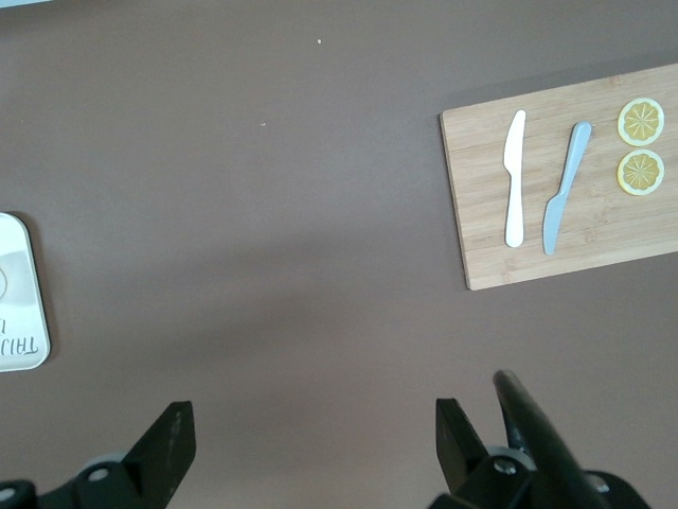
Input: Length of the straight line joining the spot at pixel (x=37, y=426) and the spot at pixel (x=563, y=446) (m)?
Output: Approximately 0.73 metres.
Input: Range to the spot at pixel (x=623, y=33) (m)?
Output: 0.52 metres from the camera.
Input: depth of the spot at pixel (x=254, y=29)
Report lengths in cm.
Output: Somewhere near 52 centimetres.
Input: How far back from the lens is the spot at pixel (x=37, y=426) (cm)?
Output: That's 59 centimetres.
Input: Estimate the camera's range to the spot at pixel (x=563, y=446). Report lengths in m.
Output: 0.11 metres.
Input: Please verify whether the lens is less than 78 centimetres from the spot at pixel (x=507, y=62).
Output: Yes.
